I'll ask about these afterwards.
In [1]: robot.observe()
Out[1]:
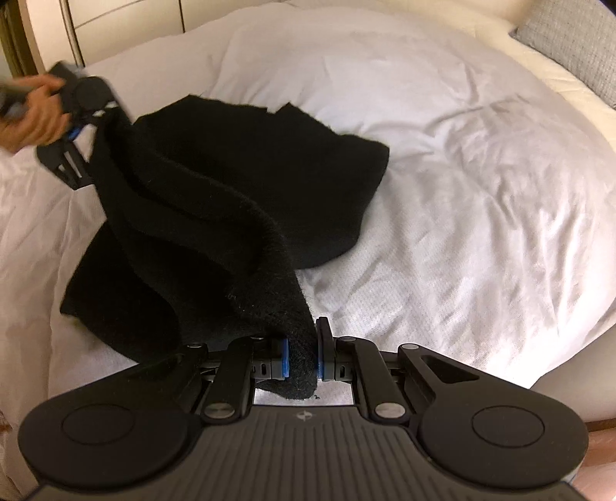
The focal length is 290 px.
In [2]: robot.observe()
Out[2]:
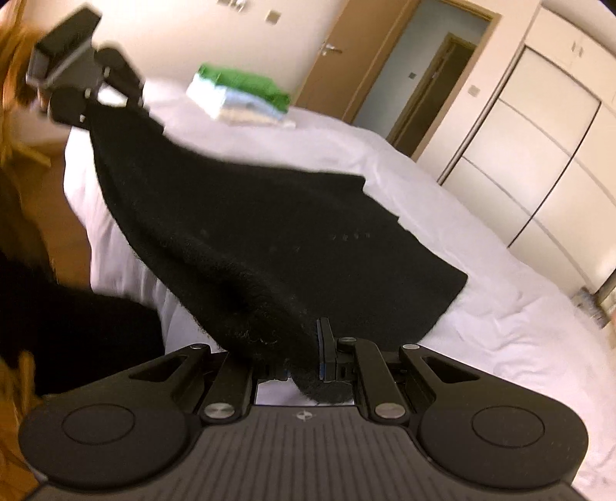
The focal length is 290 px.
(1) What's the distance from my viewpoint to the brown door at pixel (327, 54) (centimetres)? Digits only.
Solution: 189.1
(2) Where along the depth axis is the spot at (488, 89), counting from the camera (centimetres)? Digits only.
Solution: 179.2
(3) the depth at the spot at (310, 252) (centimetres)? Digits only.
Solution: 38.2
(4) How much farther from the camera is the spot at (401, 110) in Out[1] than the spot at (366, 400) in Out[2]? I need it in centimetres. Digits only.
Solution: 36.1
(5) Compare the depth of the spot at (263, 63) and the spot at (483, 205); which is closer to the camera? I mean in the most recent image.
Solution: spot at (263, 63)
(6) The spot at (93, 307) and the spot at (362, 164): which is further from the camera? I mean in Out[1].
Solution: spot at (362, 164)
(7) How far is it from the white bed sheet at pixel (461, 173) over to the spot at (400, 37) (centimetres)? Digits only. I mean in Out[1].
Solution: 46.5
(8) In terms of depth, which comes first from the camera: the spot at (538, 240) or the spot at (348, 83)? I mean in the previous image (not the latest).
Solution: spot at (538, 240)
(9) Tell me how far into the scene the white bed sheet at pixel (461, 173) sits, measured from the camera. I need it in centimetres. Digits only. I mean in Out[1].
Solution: 37.1
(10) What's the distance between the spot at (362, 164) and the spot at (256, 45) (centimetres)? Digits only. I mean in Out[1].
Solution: 44.9
